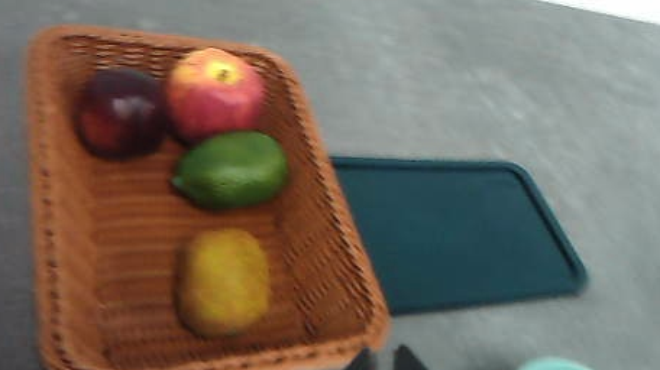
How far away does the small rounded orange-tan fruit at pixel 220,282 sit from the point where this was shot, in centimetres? 39.5 centimetres or so.
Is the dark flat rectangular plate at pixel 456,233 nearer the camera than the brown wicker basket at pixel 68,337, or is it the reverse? the brown wicker basket
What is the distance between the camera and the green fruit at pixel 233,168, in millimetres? The green fruit at pixel 233,168 sits about 457 millimetres away.
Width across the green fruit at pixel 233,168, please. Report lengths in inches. My estimate is 2.1 inches.
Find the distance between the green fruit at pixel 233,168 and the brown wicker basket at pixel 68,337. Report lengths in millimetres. Approximately 165 millimetres.
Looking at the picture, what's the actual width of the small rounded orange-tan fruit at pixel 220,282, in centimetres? Approximately 5.6 centimetres.
